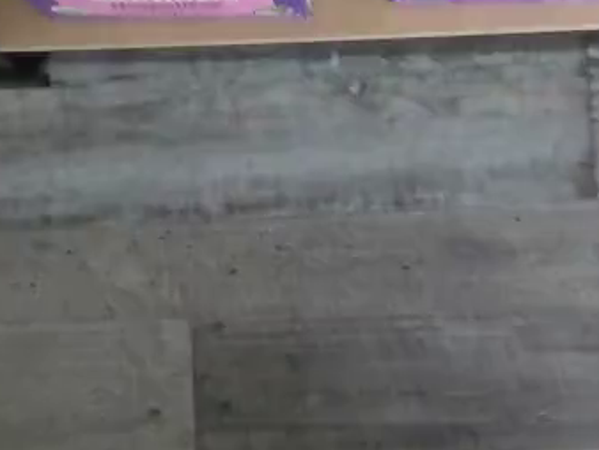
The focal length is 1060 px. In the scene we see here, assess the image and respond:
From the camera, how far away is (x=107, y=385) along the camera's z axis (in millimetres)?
627

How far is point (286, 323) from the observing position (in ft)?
2.04

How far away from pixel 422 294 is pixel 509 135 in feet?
0.35

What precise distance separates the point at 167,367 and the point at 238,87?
6.71 inches

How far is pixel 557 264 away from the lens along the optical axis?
611 mm

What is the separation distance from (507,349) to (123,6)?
28.4 centimetres

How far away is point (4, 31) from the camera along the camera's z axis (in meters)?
0.57

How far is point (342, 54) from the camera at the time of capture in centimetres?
63.4

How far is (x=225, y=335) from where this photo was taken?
0.62m

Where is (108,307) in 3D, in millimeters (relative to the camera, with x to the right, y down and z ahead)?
(-112, 48, 631)

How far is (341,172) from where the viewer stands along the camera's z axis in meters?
0.63

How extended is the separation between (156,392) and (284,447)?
0.08 meters

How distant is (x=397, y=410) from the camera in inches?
24.06

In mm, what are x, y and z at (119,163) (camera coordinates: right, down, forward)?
(-107, -36, 639)

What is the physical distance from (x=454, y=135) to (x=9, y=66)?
0.841 feet

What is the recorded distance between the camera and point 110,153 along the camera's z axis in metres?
0.64

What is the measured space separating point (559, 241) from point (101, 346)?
0.27 m

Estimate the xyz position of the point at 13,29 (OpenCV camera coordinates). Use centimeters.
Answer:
(-15.2, -10.4, 57.4)
